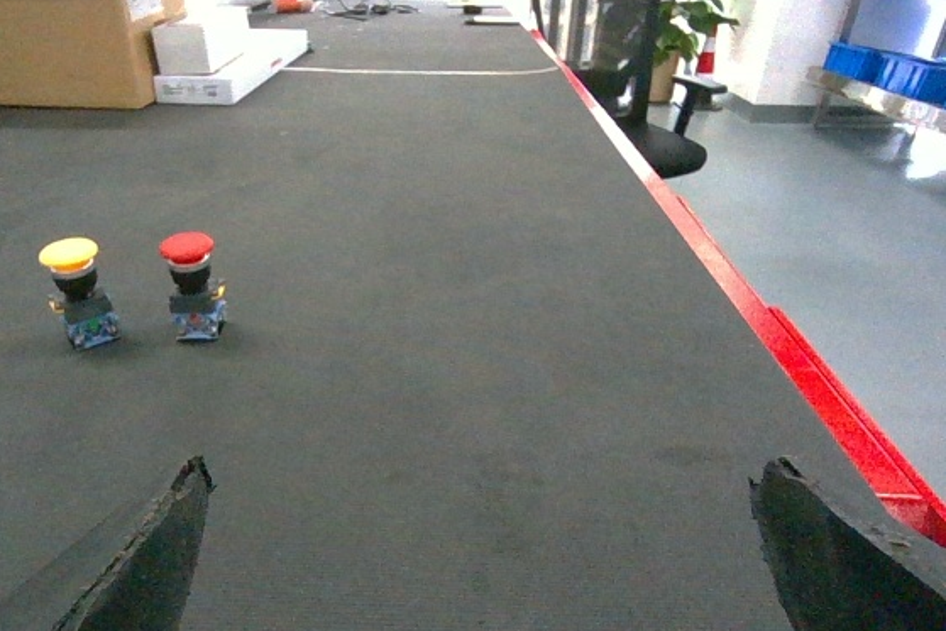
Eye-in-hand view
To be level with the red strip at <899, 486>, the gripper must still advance 228 mm.
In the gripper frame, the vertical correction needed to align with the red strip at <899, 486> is 216 mm down.
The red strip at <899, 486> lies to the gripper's right.
